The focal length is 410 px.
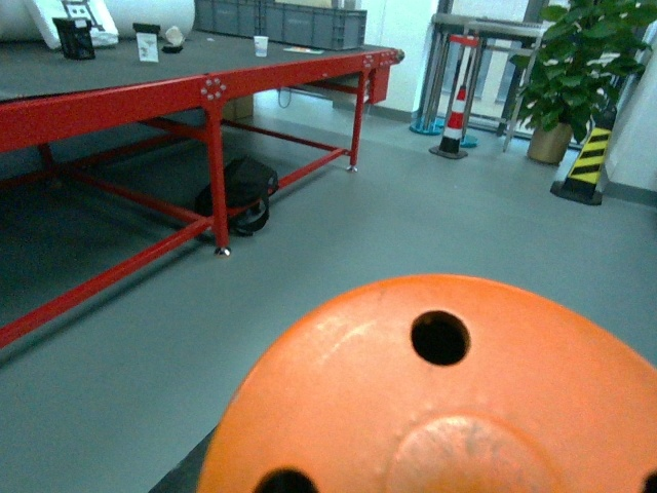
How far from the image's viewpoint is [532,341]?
0.083m

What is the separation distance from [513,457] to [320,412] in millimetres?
33

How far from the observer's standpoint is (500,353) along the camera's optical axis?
0.265 ft

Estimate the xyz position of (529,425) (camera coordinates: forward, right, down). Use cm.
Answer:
(7.0, 3.3, 2.9)

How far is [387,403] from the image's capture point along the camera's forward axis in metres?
0.074

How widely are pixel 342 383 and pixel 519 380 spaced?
0.109 ft

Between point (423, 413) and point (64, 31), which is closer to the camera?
point (423, 413)

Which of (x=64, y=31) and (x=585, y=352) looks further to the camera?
(x=64, y=31)

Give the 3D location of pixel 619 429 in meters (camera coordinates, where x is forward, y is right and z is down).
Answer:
(0.070, 0.049, 0.030)

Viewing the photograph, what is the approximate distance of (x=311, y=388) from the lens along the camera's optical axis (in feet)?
0.259

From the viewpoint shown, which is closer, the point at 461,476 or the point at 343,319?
the point at 461,476

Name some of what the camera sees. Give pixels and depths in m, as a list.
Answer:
- holed orange dome cap (440, 401): 0.073 m

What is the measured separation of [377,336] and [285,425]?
0.025 metres

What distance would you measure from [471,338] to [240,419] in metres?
0.048

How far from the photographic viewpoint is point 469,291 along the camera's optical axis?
0.307 ft

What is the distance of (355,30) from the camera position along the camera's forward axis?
8.865 ft

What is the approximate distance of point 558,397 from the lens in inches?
2.89

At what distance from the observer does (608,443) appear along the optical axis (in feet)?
0.224
